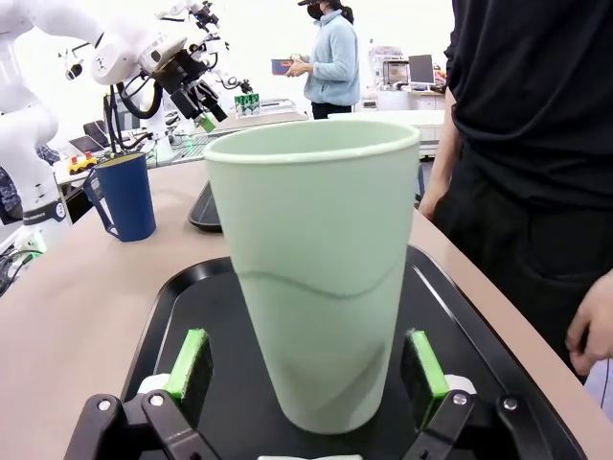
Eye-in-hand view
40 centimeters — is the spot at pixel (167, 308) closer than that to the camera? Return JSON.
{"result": true}
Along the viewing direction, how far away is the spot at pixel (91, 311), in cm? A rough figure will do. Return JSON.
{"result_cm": 32}
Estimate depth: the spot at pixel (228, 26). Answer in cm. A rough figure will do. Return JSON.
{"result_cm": 369}
